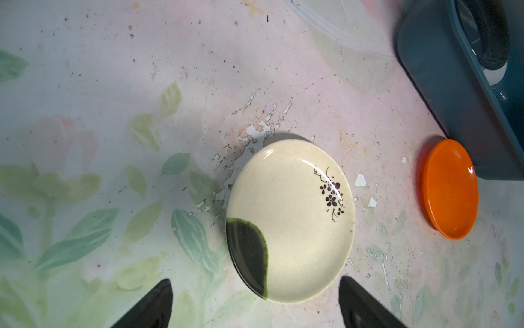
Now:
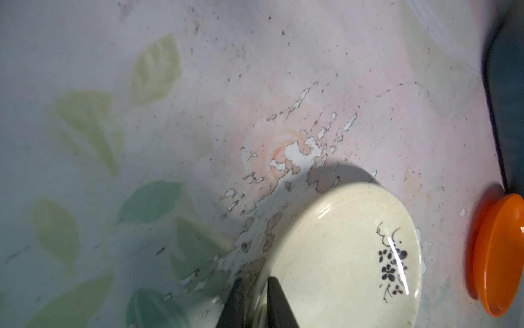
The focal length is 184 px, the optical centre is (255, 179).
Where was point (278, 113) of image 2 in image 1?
[238, 110]
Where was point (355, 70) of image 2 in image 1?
[285, 76]
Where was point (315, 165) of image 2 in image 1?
[267, 136]
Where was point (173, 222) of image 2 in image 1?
[188, 173]
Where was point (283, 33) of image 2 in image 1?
[233, 66]
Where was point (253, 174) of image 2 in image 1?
[228, 145]
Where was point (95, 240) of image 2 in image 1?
[152, 183]
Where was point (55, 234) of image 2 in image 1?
[135, 181]
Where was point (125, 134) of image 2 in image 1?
[160, 132]
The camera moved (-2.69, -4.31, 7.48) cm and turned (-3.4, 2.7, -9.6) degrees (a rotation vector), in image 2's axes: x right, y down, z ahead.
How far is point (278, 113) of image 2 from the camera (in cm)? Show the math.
In image 1: (238, 110)
Lens distortion: small
Without the rotation = (238, 110) rotated by (3.4, -2.7, 9.6) degrees = (242, 94)
Shift in x = 242 − 278 = -36 px
Pixels from centre = 242 − 255 = -13 px
Depth = (focal length × move right − pixels from centre × move ahead) / shift = (184 × (-2.69) − (-13) × 7.48) / (-36) = (-494.96 − (-97.24)) / (-36) = -397.72 / (-36) = 11.0 cm
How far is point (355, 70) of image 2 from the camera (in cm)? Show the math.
In image 1: (285, 76)
Lens distortion: small, but non-square pixels can throw off triangulation
Depth ≈ 12.8 cm
